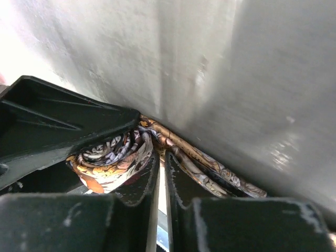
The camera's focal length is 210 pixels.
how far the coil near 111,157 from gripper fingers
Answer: roughly 3.8 cm
